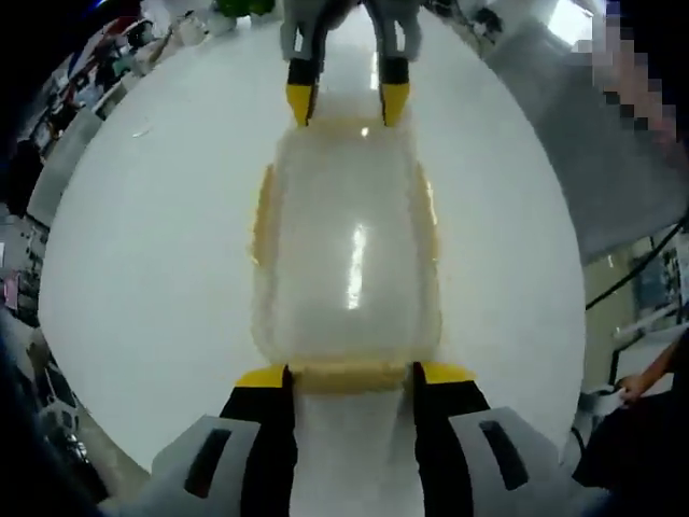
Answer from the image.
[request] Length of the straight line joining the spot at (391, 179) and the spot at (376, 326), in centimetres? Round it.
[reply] 10 centimetres
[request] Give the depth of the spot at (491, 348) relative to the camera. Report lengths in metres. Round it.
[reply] 0.13 metres
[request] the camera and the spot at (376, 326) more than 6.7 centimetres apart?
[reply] yes
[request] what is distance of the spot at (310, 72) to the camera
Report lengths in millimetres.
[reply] 127 millimetres
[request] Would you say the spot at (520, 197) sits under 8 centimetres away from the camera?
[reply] no
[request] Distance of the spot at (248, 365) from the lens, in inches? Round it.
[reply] 5 inches
